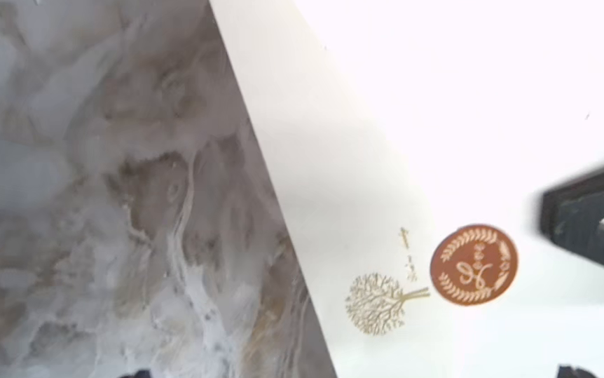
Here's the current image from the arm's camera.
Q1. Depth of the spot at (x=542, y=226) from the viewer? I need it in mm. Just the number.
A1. 147

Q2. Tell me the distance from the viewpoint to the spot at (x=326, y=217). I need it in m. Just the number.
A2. 0.150

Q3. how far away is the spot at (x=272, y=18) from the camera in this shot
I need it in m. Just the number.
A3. 0.122

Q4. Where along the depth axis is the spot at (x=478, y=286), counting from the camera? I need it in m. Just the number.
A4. 0.158

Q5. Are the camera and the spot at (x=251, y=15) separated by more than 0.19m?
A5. Nope.

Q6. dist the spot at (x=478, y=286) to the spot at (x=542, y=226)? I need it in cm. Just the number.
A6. 2.8

